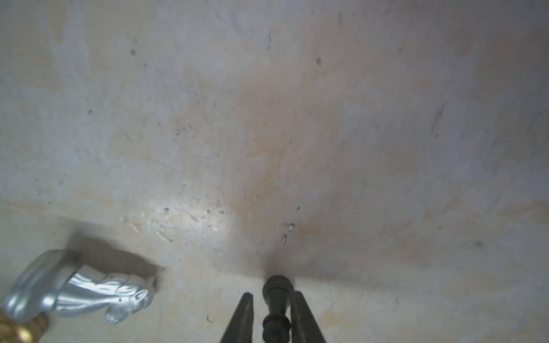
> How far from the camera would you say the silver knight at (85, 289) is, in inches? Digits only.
3.5
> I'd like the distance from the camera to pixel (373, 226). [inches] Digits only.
3.9
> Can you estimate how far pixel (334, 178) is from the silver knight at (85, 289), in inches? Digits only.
4.9
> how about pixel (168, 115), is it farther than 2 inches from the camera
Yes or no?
yes
